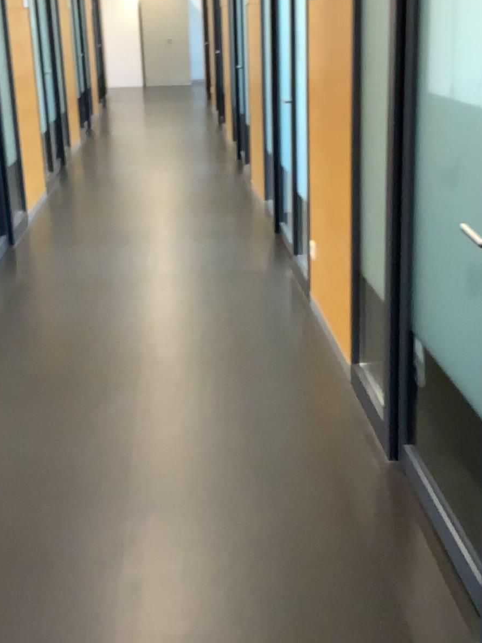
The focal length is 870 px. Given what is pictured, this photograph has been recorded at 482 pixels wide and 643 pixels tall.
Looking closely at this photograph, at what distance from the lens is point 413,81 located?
2.63 m

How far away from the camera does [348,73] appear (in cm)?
351

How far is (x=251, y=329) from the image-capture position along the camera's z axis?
4252mm

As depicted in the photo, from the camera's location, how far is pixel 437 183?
2.54 m

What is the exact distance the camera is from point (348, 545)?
8.60 feet

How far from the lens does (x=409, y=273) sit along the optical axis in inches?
113

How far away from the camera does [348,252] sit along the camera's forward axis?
3.72 metres

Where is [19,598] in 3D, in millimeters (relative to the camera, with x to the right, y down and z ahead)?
(-596, 741, 2443)

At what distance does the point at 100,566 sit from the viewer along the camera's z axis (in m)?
2.56

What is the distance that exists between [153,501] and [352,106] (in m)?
1.77

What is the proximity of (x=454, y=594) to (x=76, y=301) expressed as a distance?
2848 millimetres

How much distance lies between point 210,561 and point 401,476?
2.44ft

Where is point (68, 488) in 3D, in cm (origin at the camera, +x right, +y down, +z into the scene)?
(-57, 55, 295)

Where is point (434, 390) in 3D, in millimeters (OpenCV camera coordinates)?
(696, 249, 3164)

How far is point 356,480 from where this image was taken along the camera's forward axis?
9.70 feet
